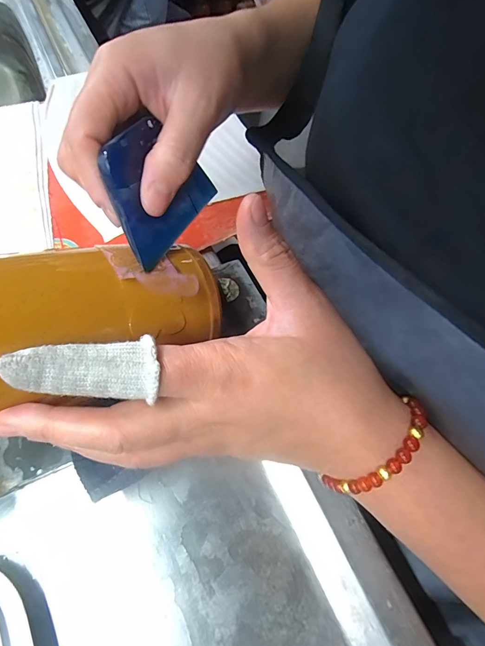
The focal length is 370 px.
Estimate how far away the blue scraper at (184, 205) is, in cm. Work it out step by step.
Opposite edges: (105, 144), (184, 231)
Physical size ≈ 6.2 cm
Size in the image = sqrt((184 - 105)^2 + (231 - 144)^2) = 118 px
Depth = focal length * physical size / size in the image = 370 * 6.2 / 118 = 19.4 cm
